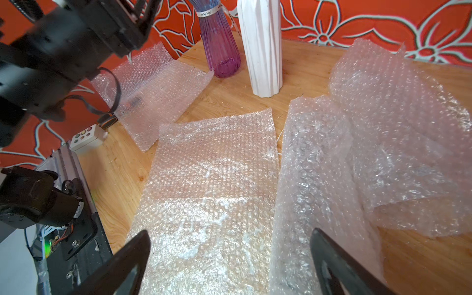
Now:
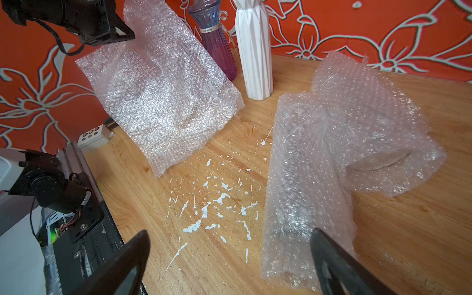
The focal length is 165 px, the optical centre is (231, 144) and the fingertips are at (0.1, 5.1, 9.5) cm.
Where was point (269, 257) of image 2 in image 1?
out of view
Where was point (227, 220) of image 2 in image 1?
[228, 247]
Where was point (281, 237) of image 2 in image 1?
out of view
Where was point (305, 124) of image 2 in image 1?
[325, 146]
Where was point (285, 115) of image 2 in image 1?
[298, 129]
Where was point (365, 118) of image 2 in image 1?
[408, 141]
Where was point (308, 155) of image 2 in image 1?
[328, 191]
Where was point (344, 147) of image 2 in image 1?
[375, 177]
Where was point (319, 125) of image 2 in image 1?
[342, 145]
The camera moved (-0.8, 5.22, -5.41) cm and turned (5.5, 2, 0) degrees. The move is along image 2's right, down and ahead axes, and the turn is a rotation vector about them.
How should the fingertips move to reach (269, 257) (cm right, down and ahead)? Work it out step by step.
In image 1: out of view, so can't triangulate
Depth ≈ 20.5 cm
Right of the camera ≈ 4.8 cm
Down from the camera ≈ 13.1 cm
Offset = (right, down, depth) - fingertips = (4.8, 13.1, 20.5) - (0.1, 5.1, 9.5) = (4.7, 8.0, 11.0) cm
Would the fingertips close on that exact spot? no
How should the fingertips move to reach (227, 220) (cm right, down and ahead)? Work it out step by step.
In image 1: (228, 247)
Lens distortion: small
Corrected for the turn = (228, 247) rotated by (-5.5, -2, 0) degrees = (222, 271)
Shift in y = 271 - 220 = 51 px
Pixels from centre = 271 - 144 = 127 px
Depth = (focal length * move down - pixels from centre * move ahead) / shift = (165 * 5.22 - 127 * (-5.41)) / 51 = (861.3 - (-687.07)) / 51 = 1548.37 / 51 = 30.4 cm
Right of the camera ≈ -0.7 cm
Down from the camera ≈ 13.0 cm
Offset = (right, down, depth) - fingertips = (-0.7, 13.0, 30.4) - (0.1, 5.1, 9.5) = (-0.8, 7.9, 20.9) cm
Would the fingertips close on that exact spot? no
